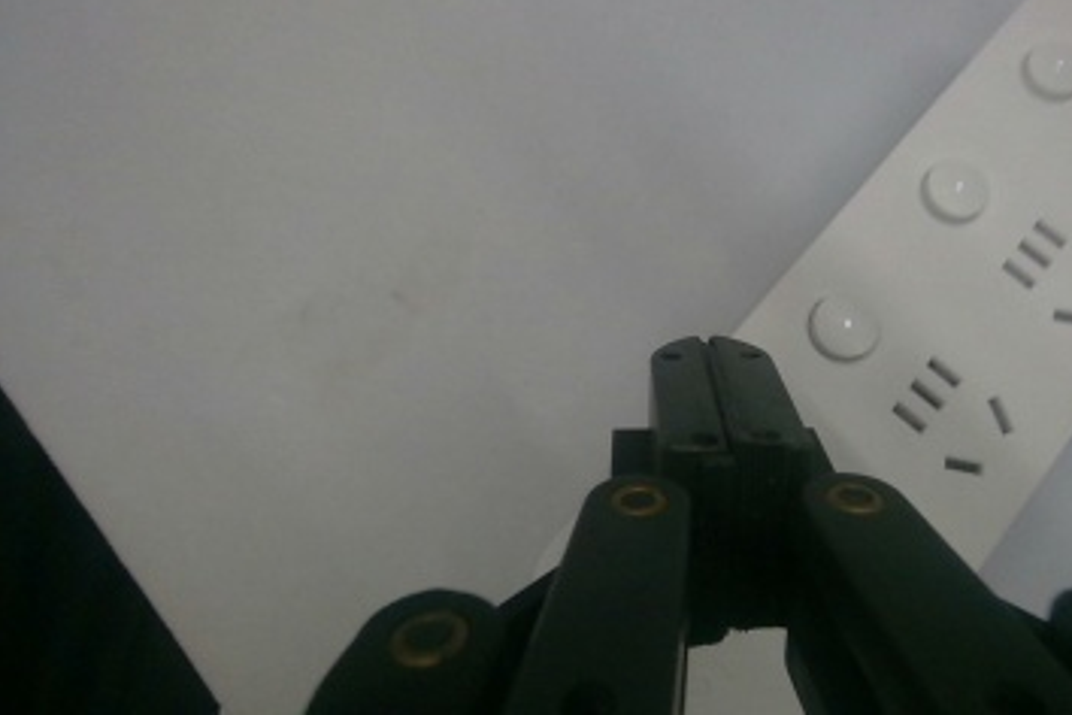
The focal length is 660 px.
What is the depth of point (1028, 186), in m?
0.148
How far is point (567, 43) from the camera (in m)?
0.189
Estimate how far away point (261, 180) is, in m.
0.175
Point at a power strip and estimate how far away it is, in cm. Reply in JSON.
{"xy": [1034, 277], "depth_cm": 14.3}
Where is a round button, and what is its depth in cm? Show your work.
Position in the image: (840, 328)
Opposite edges: (808, 316), (874, 346)
Span in pixels = sqrt((874 - 808)**2 + (346 - 316)**2) = 72 px
Physical span ~ 1.5 cm
Depth = focal length * physical span / span in pixels = 660 * 1.5 / 72 = 13.8 cm
